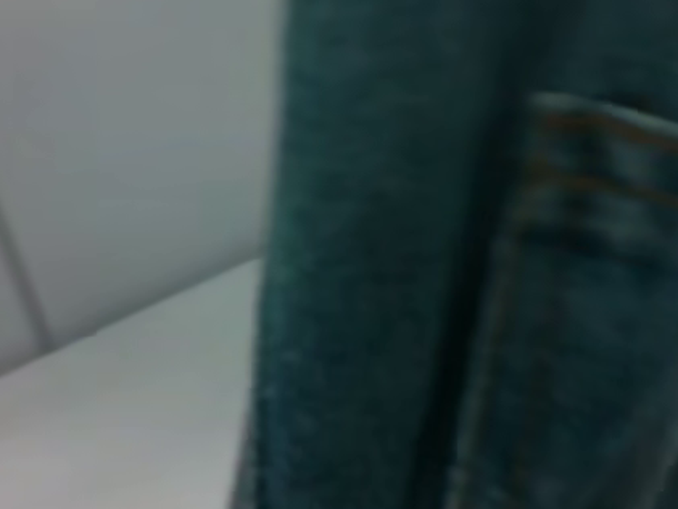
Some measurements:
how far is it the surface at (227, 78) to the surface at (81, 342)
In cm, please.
24.3 cm
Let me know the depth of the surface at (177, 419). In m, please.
0.576 m
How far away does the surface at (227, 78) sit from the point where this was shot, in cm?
79.9 cm
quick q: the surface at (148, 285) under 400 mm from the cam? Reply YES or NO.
NO
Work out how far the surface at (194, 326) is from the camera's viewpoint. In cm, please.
73.5 cm
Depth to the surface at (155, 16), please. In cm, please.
74.9 cm
